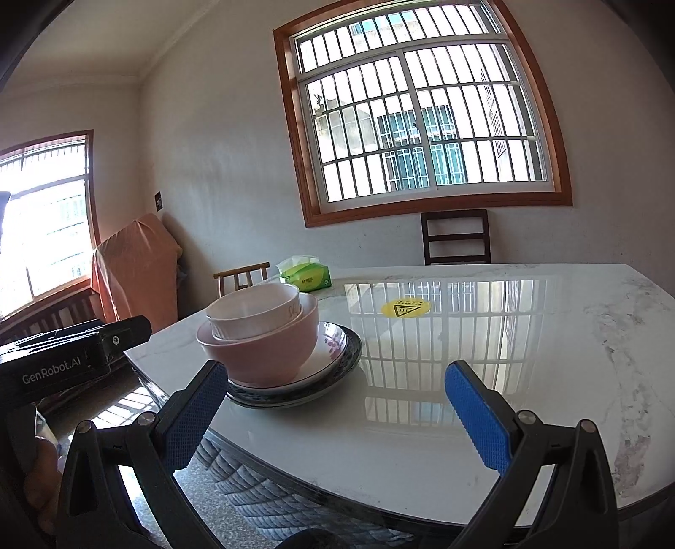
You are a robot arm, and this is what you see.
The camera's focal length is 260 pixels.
### distance camera the white plate near <325, 350>
Measure in m. No need to be exact. Leave out the unit.
0.35

### Compare the depth of the surface at <455, 209> and the surface at <142, 339>. Which is farther?
surface at <455, 209>

### Less than 0.52 meters between the lens and the surface at <460, 245>? Yes or no?
No.

### Depth estimate for the surface at <417, 149>, please. Measure in m. No need to be exact. Leave out the unit.
1.31

### If I drew a straight line from the white plate near <325, 350> to the surface at <142, 339>, how long would it be, in m? No need to be exact. Leave out the unit.
0.25

### Which object has the greater depth, the surface at <201, 379> or the surface at <279, 229>?
surface at <279, 229>

### Any idea how far the surface at <279, 229> is from the surface at <201, 379>, in m? No need to be exact. Leave out the unit.
1.65

### does the surface at <403, 90> sit further than 0.5 meters away from the lens
Yes or no?
Yes.

